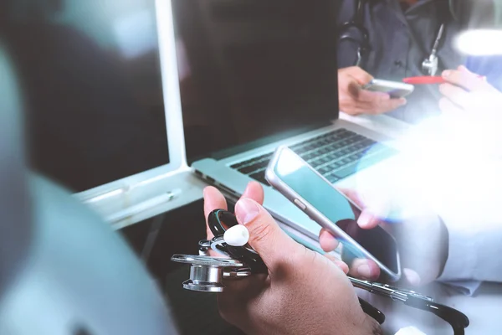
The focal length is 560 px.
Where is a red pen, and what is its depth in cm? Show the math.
Pixel: (428, 79)
Opposite edges: (402, 80), (485, 77)
Span in pixels = sqrt((485 - 402)**2 + (80 - 77)**2) = 83 px
Real span ~ 10.7 cm
Distance from the camera = focal length * real span / span in pixels = 560 * 10.7 / 83 = 72.2 cm
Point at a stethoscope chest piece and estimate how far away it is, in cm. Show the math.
Pixel: (210, 271)
Opposite edges: (171, 260), (250, 273)
Span in pixels = sqrt((250 - 171)**2 + (273 - 260)**2) = 80 px
Real span ~ 5.5 cm
Distance from the camera = focal length * real span / span in pixels = 560 * 5.5 / 80 = 38.5 cm
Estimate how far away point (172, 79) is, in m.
0.586
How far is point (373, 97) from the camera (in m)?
0.783
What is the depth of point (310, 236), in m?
0.525
